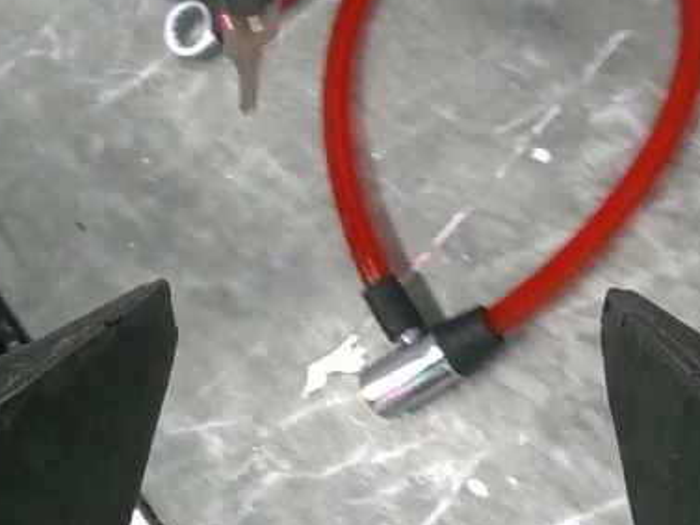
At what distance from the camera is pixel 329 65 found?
1.214 ft

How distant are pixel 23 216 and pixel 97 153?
61mm

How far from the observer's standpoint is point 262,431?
39.0 centimetres

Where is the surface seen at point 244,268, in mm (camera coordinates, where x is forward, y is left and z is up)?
(399, 51, -2)

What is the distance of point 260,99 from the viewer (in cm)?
40.0

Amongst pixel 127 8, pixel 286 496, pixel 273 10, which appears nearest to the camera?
pixel 273 10

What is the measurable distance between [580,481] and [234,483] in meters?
0.164

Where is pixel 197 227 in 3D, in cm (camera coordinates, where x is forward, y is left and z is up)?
(41.3, 7.6, 1.8)

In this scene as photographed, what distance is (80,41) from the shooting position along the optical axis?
0.455m

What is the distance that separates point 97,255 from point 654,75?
29.5cm

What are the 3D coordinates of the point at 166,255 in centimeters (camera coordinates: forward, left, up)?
(42.1, 9.3, 0.5)

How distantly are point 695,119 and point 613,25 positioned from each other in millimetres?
53

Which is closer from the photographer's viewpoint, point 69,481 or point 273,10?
point 69,481

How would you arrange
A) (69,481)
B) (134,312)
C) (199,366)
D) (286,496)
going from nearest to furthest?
(69,481)
(134,312)
(286,496)
(199,366)

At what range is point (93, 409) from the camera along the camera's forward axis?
4.62 inches

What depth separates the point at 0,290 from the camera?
470mm

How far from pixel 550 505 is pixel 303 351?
0.424ft

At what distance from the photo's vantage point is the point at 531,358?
0.335m

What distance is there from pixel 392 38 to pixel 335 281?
0.116 meters

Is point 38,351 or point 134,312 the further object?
point 134,312

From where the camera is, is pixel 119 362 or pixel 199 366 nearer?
pixel 119 362

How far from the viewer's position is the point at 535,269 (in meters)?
0.335

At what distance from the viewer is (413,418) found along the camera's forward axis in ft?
1.172
